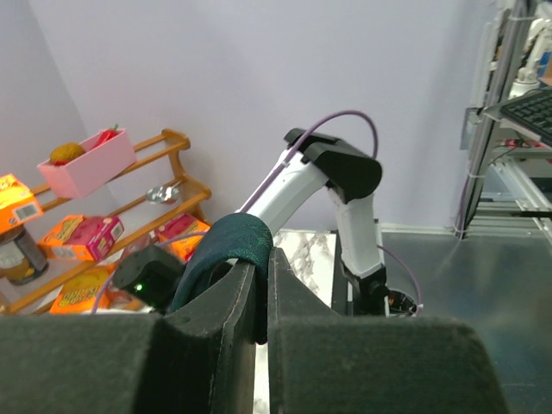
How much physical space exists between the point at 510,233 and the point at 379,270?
51.4 centimetres

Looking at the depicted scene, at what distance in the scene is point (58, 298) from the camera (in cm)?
75.1

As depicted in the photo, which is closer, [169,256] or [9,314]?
[169,256]

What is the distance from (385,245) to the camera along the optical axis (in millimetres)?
902

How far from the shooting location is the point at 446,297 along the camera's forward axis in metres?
0.751

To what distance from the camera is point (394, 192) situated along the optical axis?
3.049 ft

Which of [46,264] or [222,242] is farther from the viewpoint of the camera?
[46,264]

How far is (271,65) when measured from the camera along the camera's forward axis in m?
0.794

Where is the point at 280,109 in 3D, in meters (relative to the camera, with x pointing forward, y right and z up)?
(0.852, 0.006, 0.255)

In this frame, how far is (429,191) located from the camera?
911mm

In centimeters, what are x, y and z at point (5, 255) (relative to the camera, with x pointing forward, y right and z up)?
(61.8, -50.5, -8.3)

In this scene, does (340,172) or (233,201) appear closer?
(340,172)

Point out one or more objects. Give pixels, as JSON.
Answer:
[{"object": "tie", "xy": [231, 243]}]

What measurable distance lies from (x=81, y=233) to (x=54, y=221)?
0.494 ft

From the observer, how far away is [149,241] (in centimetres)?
90.8

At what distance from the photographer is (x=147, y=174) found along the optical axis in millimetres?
993

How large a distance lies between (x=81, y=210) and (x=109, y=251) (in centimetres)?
27.8

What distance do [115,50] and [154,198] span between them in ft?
1.228
